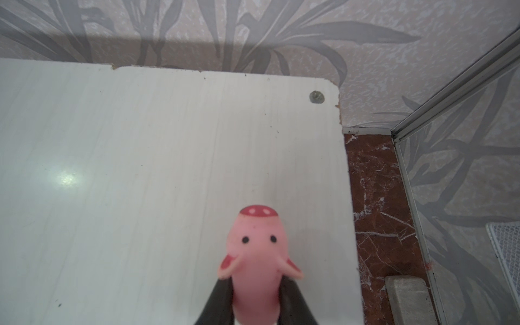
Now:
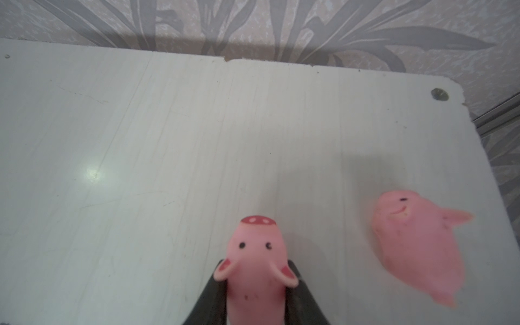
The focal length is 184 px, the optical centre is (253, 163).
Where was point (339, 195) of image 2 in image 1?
[201, 204]
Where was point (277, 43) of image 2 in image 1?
[215, 40]
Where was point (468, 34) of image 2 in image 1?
[394, 29]
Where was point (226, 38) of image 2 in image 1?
[162, 36]
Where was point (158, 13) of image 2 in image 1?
[82, 11]
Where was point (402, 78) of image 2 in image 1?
[285, 82]
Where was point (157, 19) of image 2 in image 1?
[83, 17]
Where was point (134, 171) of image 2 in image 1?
out of view
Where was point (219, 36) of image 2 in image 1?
[155, 34]
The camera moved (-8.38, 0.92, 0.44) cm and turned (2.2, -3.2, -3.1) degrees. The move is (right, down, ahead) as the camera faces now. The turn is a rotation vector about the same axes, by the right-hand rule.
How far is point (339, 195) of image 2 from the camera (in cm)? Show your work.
Match in image 1: (201, 204)
Lens distortion: small
Without the rotation = (201, 204) rotated by (-2.2, 3.2, 3.1) degrees = (209, 208)
Disparity in x = 209 - 339 = -130 px
Pixels from centre = 209 - 253 = -44 px
Depth = (focal length * move right - pixels from centre * move ahead) / disparity = (184 * (-8.38) - (-44) * 0.44) / (-130) = (-1541.92 - (-19.36)) / (-130) = -1522.56 / (-130) = 11.7 cm
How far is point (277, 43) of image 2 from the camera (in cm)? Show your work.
Match in image 1: (215, 40)
Lens distortion: small, but non-square pixels can throw off triangulation
Depth by eye: about 34.5 cm
